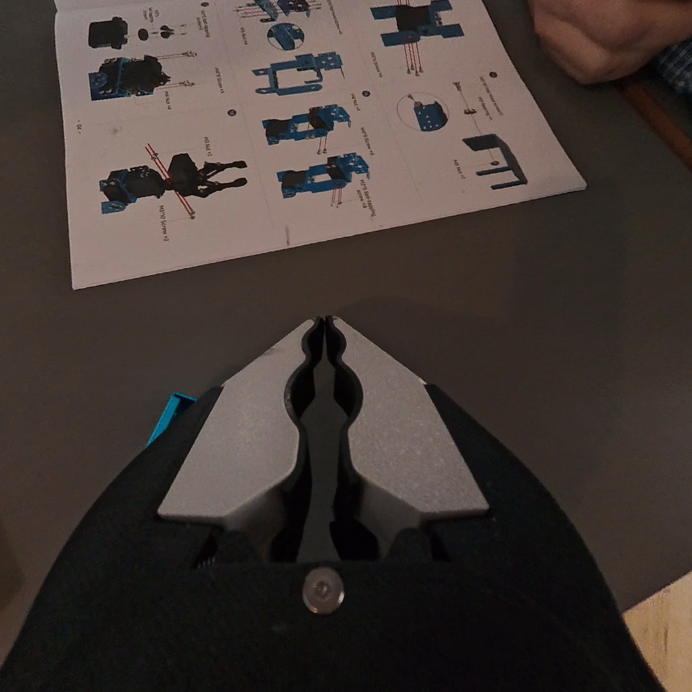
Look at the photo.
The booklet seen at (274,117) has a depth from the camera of 8.2 in.
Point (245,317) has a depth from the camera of 6.5 in.
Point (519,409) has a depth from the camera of 6.5 in.
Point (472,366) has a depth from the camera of 6.7 in.
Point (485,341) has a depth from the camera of 6.9 in.
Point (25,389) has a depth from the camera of 5.7 in.
